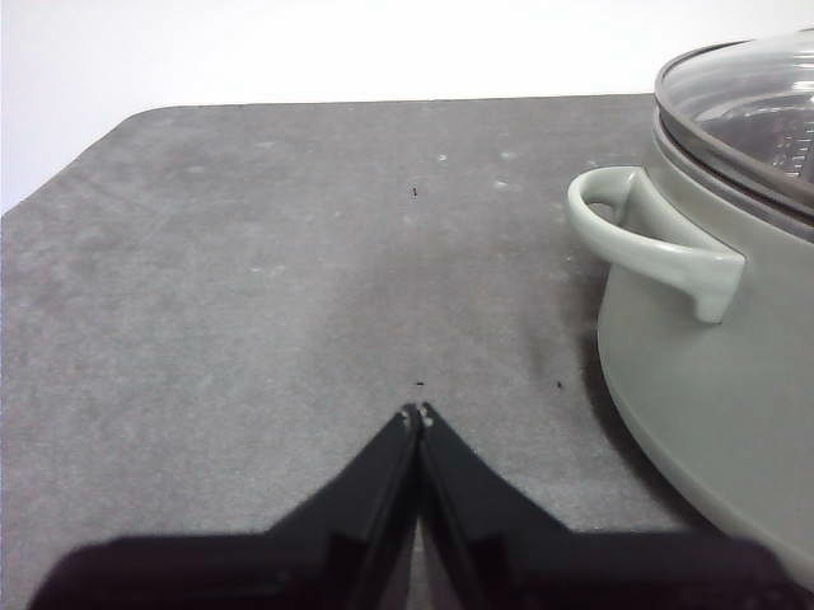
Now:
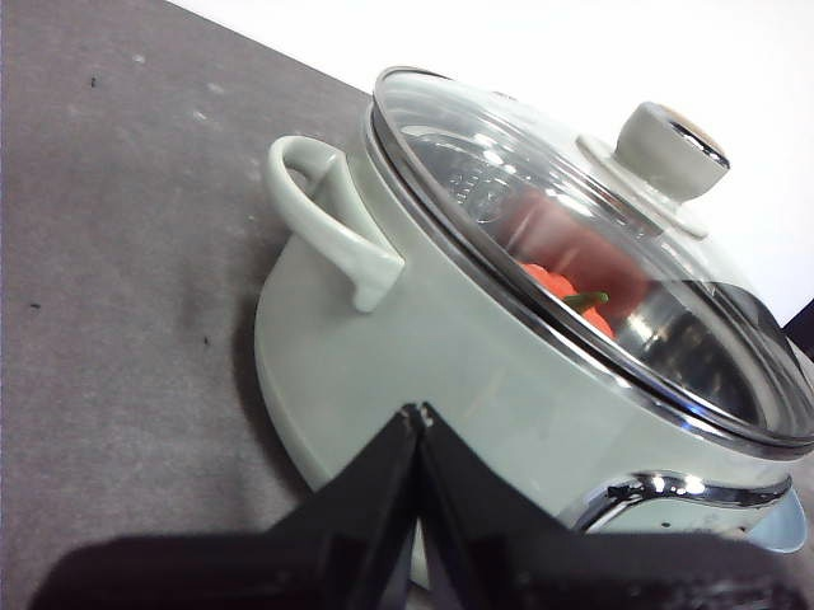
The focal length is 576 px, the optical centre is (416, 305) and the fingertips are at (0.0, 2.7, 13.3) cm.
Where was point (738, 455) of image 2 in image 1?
out of view
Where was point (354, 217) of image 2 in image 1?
[671, 229]
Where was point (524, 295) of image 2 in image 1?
out of view
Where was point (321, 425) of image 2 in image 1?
[699, 451]
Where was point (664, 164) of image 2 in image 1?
out of view
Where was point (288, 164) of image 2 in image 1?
[588, 201]
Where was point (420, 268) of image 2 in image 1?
[765, 259]
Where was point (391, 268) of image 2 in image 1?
[730, 269]
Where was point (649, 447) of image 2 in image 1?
out of view
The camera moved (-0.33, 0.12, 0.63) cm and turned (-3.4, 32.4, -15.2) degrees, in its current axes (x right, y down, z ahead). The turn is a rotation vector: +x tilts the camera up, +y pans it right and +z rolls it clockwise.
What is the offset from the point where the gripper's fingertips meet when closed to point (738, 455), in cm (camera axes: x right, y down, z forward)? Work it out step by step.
Same point in image 1: out of view, so can't triangulate
Depth by eye ≈ 18.9 cm
Right of the camera = (x - centre x) * depth / focal length = (738 - 416) * 18.9 / 576 = 10.6 cm
Down from the camera = (y - centre y) * depth / focal length = (455 - 305) * 18.9 / 576 = 4.9 cm
From the fingertips = (right, down, depth) - fingertips = (10.6, 4.9, 18.9) - (0.0, 2.7, 13.3) = (10.6, 2.2, 5.6) cm
Between the fingers? no
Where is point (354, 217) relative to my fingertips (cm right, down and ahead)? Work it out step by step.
Same point in image 1: (671, 229)
Lens distortion: small
Without the rotation = (671, 229) rotated by (3.4, -32.4, 15.2) degrees = (348, 224)
Shift in y = 224 - 217 = 7 px, too small to triangulate
Depth by eye ≈ 20.2 cm
Right of the camera = (x - centre x) * depth / focal length = (354 - 416) * 20.2 / 576 = -2.2 cm
Down from the camera = (y - centre y) * depth / focal length = (217 - 305) * 20.2 / 576 = -3.1 cm
From the fingertips = (right, down, depth) - fingertips = (-2.2, -3.1, 20.2) - (0.0, 2.7, 13.3) = (-2.2, -5.8, 6.9) cm
Between the fingers? no
